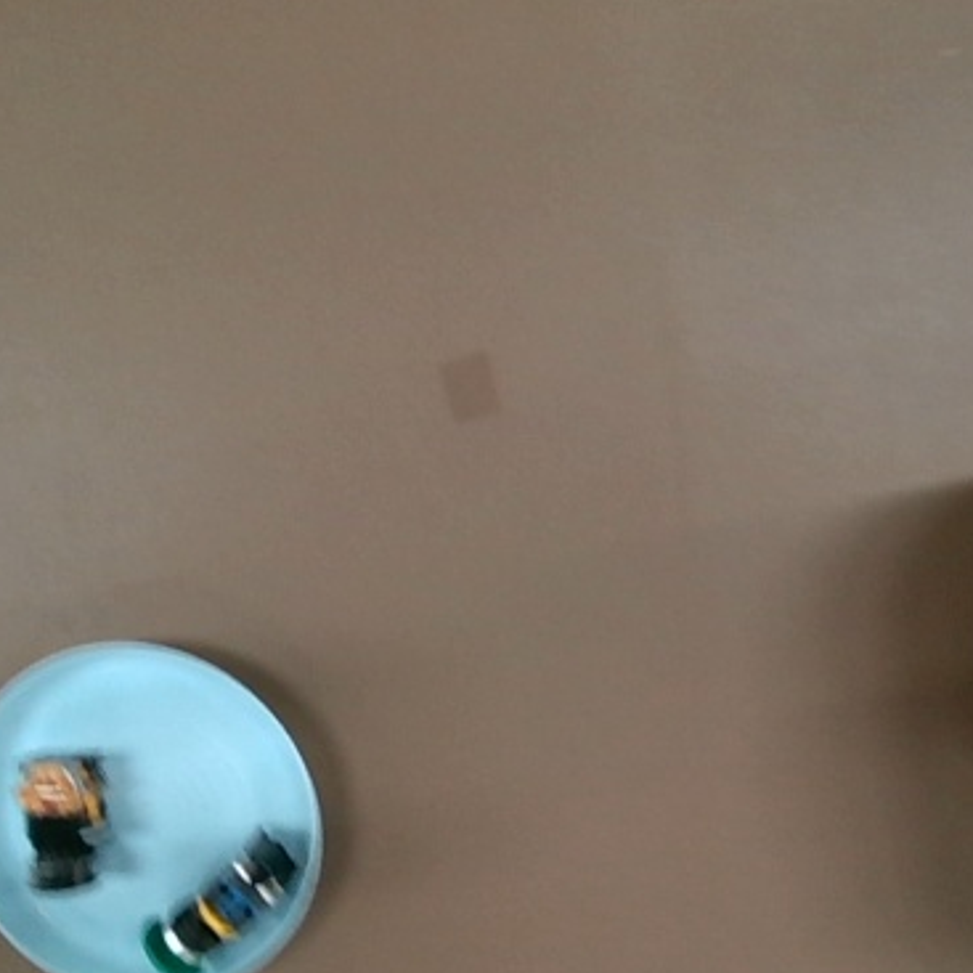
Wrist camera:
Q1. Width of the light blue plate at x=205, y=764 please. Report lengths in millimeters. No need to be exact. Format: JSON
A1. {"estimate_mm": 189}

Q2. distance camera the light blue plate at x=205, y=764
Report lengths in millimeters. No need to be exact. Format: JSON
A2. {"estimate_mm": 522}

